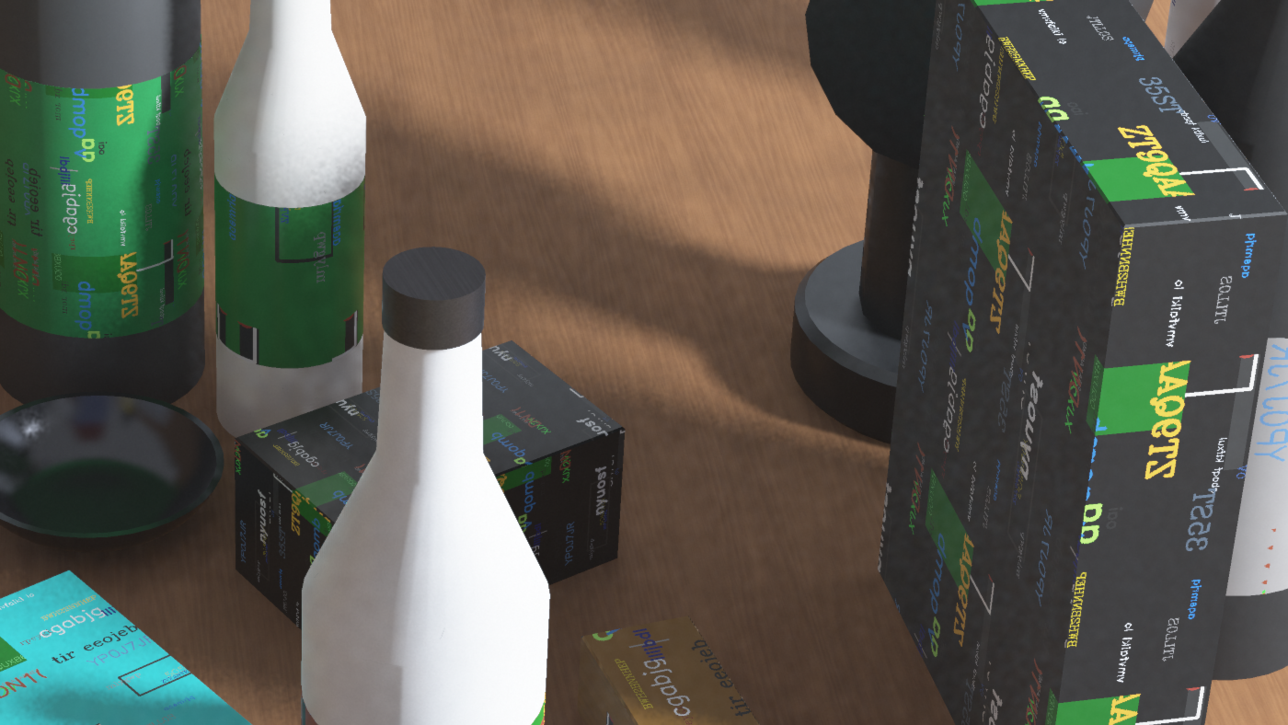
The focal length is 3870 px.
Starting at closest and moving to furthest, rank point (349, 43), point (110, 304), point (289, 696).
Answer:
1. point (289, 696)
2. point (110, 304)
3. point (349, 43)

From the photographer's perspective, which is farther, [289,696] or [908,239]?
[908,239]

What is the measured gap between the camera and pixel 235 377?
61.87 inches

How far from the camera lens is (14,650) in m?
1.411

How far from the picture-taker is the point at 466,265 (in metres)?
1.132

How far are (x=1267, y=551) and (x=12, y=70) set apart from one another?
0.519 meters

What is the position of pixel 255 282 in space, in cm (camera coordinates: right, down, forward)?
(-15.5, -3.2, 154.1)

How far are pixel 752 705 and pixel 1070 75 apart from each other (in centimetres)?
28.6

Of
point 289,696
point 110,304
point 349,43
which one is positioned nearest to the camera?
point 289,696

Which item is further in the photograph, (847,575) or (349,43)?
(349,43)

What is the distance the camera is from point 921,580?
4.841 feet

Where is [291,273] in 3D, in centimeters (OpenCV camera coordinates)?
(-14.0, -3.5, 153.6)

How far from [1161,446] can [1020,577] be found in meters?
0.099

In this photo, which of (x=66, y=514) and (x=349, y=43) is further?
(x=349, y=43)

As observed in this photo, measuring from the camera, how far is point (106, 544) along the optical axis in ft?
4.882

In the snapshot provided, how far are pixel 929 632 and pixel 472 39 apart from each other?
0.529m

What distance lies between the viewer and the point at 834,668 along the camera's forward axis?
4.845ft

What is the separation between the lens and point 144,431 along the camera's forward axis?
5.129 feet

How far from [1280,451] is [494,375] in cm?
30.9

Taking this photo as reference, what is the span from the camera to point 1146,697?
4.399 ft

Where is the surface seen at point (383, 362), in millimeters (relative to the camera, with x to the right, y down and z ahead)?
(-77, 0, 1140)

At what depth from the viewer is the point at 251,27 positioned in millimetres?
1504

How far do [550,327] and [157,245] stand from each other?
194 millimetres
